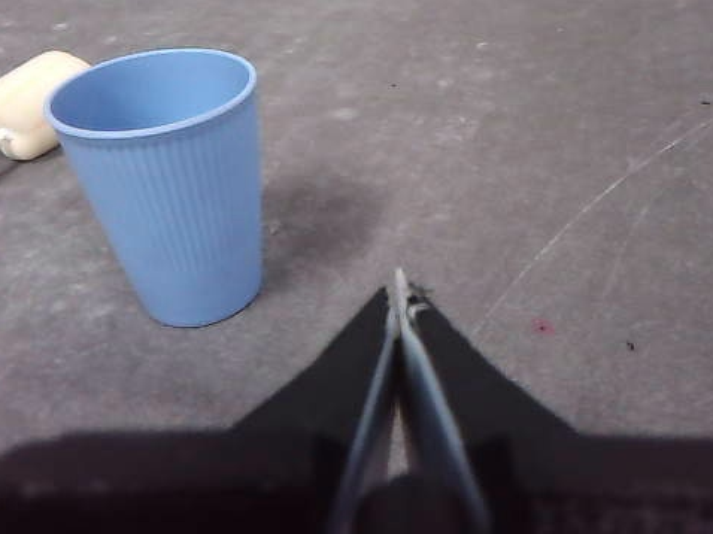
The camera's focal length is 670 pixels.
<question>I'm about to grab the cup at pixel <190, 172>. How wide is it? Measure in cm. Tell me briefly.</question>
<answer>About 6.9 cm, judging by the image.</answer>
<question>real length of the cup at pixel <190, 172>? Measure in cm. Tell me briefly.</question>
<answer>That's around 12.1 cm.</answer>
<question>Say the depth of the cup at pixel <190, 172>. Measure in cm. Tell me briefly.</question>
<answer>The depth is 26.0 cm.</answer>
